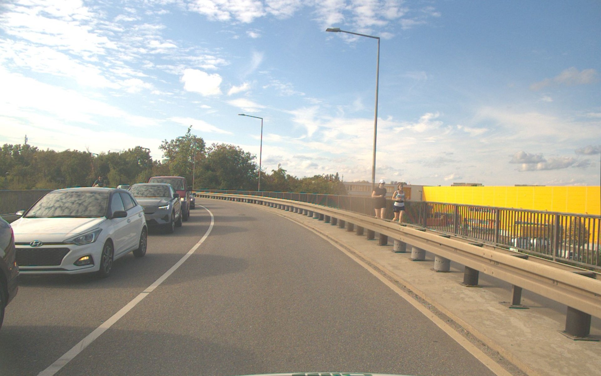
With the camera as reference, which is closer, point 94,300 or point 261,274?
point 94,300

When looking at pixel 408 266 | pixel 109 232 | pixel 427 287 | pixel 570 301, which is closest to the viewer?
pixel 570 301

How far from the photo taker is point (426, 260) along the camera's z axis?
10.1m

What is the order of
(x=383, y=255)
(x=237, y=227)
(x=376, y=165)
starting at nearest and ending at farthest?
(x=383, y=255), (x=237, y=227), (x=376, y=165)

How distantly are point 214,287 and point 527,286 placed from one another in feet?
14.8

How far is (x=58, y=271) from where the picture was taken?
7.84 m

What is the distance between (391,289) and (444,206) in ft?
29.3

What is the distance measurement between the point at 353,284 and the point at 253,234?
852cm

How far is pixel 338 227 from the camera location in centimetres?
1812

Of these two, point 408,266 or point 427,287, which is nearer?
point 427,287

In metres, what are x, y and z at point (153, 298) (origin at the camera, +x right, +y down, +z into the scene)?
(-2.11, 1.49, 7.01)

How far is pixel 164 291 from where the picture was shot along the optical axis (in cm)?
750

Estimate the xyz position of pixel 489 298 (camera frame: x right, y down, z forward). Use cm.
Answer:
(241, 141, 661)

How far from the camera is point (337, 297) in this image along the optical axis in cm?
713

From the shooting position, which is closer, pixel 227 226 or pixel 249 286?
pixel 249 286

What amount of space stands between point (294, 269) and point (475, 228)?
259 inches

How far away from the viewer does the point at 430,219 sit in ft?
56.0

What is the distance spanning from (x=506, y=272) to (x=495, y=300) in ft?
2.34

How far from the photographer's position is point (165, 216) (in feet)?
52.9

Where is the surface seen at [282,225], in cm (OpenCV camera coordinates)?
(-91, 154, 2002)

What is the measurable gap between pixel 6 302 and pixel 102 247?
340cm

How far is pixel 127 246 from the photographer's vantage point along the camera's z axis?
9.76 metres

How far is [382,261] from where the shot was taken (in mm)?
10194
